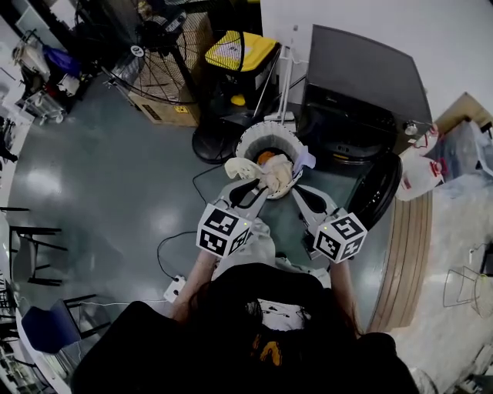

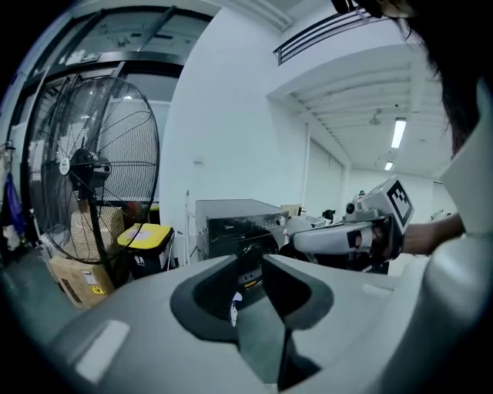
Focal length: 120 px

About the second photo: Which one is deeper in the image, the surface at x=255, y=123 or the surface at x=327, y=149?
the surface at x=327, y=149

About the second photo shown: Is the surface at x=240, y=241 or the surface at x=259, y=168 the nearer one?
the surface at x=240, y=241

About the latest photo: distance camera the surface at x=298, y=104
5.3 ft

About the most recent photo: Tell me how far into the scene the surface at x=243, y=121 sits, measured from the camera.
4.2 ft

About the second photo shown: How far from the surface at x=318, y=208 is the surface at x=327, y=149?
5.9 ft

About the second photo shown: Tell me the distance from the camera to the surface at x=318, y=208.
10.6 ft

